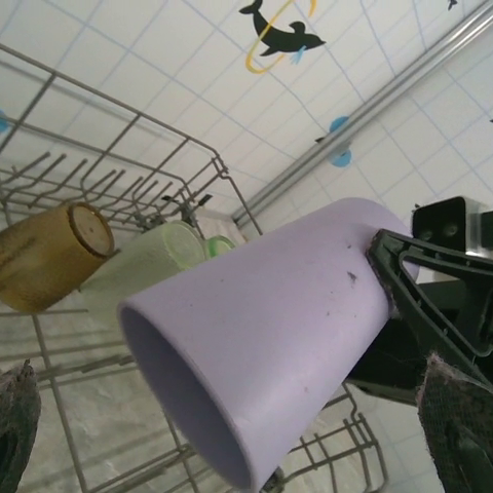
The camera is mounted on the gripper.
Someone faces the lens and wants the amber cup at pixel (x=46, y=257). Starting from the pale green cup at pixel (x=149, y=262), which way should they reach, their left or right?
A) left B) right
B) right

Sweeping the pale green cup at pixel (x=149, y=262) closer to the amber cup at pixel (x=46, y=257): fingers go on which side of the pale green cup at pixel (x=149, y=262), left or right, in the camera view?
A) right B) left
A) right

